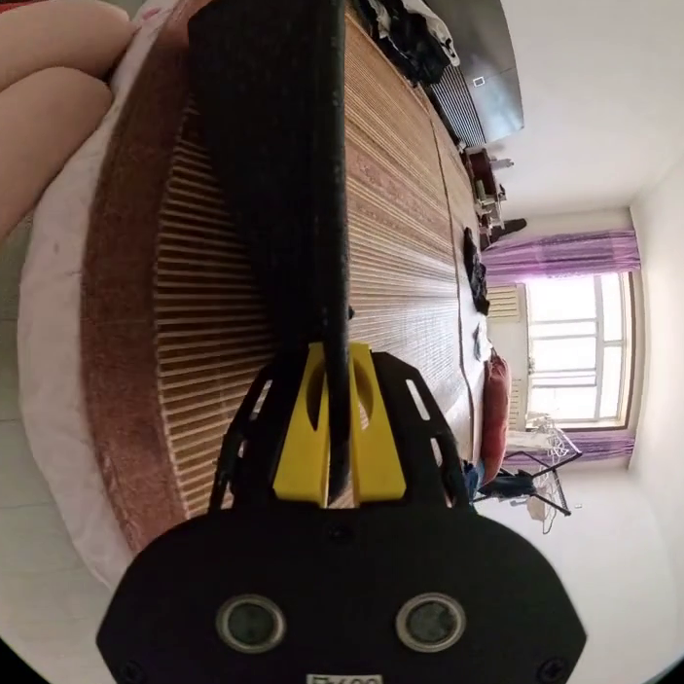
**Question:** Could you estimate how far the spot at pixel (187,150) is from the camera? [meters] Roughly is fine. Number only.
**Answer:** 0.2

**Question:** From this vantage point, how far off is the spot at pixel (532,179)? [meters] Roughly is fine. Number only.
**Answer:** 2.4

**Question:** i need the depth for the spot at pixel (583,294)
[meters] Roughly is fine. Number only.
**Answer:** 3.5

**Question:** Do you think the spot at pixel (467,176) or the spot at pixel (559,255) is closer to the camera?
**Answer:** spot at pixel (467,176)

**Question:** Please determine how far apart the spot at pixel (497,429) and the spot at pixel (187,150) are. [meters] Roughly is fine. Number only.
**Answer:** 1.8

